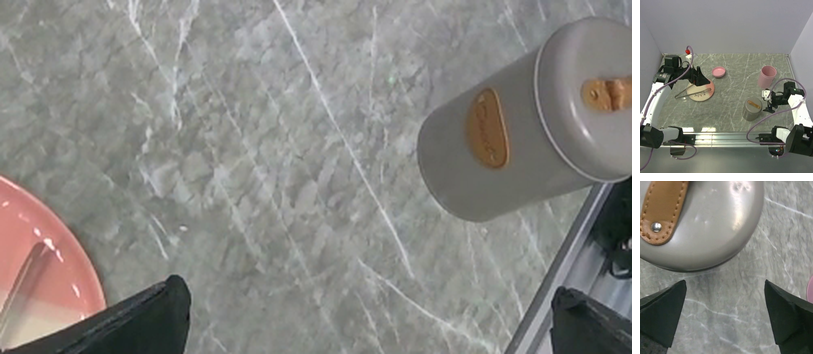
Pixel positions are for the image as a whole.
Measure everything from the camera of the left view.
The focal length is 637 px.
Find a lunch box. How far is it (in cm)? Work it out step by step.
Position in the image: (548, 125)
Edge pixels: (513, 61), (573, 190)
Size in pixels = sqrt((573 - 513)^2 + (190 - 61)^2) = 142 px
Real size: about 9.6 cm
Distance = focal length * real size / size in pixels = 637 * 9.6 / 142 = 43.1 cm
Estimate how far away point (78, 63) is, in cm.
39.5
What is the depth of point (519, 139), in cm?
42.1
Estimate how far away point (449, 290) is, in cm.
50.3
